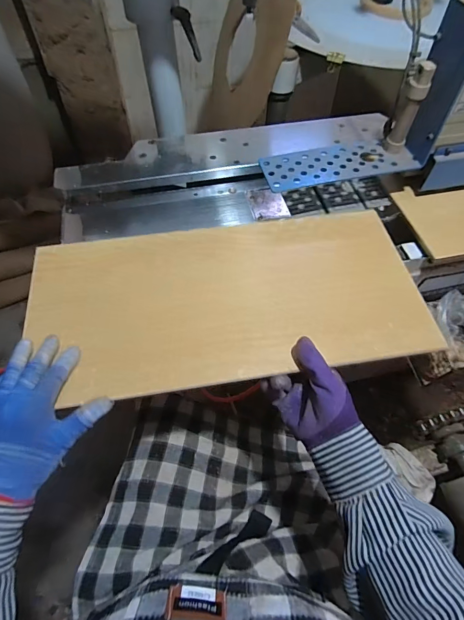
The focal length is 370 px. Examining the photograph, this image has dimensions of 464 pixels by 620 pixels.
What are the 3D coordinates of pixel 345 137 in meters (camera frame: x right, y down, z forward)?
(0.203, -0.308, 0.658)

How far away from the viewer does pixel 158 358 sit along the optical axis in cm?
44.0

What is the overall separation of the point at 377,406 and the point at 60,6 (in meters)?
2.027

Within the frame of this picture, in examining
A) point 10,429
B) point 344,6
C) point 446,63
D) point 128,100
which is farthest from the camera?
point 128,100

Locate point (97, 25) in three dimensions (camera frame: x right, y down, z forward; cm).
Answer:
(-58.1, -122.7, 159.1)

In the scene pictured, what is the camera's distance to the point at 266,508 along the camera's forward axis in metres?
0.560

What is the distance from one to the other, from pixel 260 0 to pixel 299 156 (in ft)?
2.430

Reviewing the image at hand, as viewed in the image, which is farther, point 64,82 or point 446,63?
point 64,82

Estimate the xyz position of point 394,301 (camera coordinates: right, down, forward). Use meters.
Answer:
(0.205, -0.011, 0.465)

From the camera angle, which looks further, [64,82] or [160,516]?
[64,82]

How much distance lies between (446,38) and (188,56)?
6.123 ft

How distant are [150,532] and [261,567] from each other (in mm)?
151

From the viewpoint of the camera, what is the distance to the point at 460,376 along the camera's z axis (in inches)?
55.56

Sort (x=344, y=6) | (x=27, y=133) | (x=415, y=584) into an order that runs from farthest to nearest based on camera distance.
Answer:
(x=27, y=133) > (x=344, y=6) > (x=415, y=584)

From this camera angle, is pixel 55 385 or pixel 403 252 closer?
pixel 55 385

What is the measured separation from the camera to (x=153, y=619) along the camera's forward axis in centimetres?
25.8

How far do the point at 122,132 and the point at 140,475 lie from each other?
1.903m

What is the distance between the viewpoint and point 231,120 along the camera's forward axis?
1.252m

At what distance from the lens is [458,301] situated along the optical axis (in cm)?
57.8

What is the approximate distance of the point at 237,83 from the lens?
1170 mm

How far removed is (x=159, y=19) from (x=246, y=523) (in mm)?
786

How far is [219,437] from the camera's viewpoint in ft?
1.991

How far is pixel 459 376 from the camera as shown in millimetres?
1412
